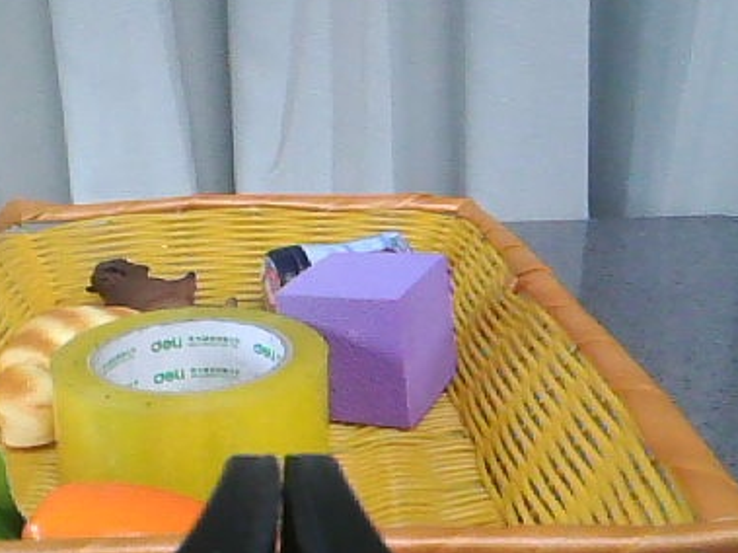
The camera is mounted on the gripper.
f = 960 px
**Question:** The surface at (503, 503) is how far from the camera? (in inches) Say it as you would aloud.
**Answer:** fourteen inches

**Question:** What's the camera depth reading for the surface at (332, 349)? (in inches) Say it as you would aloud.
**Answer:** sixteen inches

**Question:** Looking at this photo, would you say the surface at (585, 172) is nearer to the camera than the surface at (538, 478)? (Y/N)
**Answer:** N

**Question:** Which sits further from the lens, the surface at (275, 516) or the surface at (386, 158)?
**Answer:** the surface at (386, 158)

